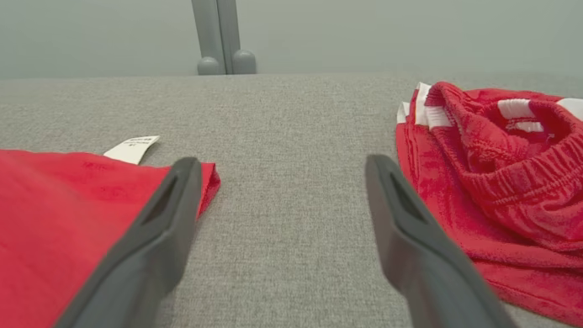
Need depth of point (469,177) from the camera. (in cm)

21.5 centimetres.

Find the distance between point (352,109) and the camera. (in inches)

12.7 inches.

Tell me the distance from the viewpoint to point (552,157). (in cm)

18.9 centimetres.

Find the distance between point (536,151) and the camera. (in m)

0.217 metres.

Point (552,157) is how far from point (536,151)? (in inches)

1.2 inches.

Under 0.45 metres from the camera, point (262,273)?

Yep.

